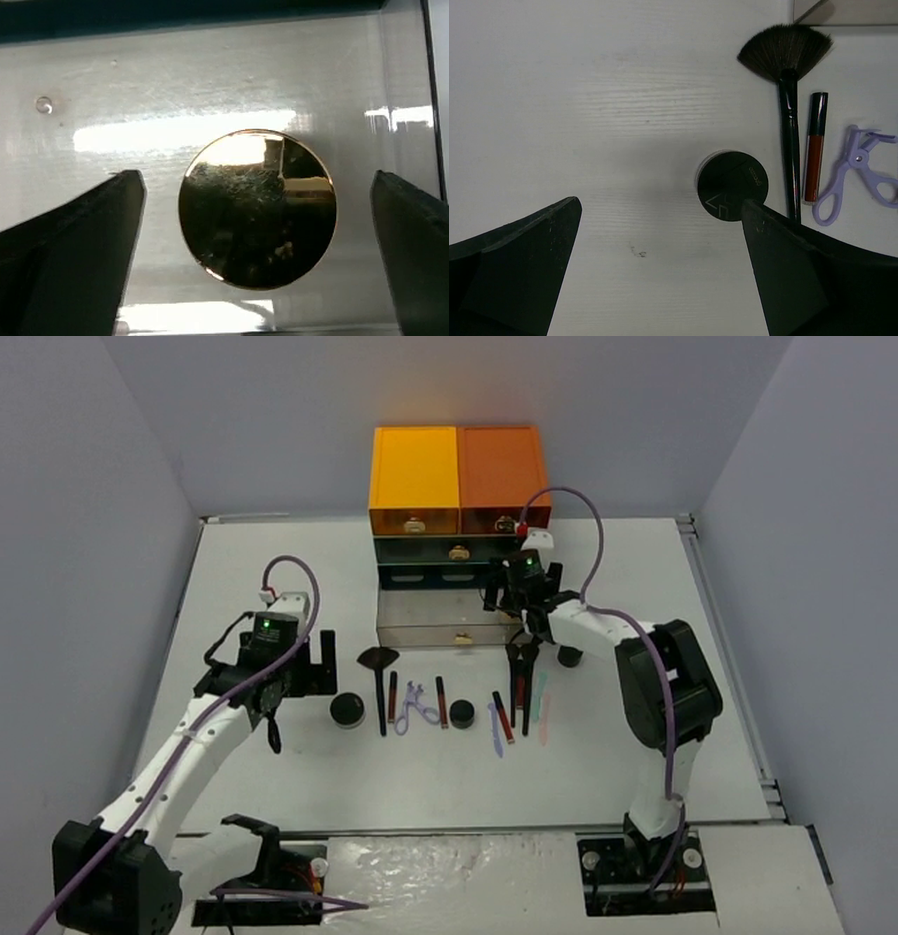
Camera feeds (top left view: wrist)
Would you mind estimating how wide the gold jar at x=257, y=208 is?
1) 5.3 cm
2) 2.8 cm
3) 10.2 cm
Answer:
1
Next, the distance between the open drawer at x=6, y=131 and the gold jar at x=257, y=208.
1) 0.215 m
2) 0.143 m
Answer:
2
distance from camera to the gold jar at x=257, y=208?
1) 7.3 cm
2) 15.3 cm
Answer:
2
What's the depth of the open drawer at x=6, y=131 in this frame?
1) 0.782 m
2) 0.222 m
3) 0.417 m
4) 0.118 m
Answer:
2
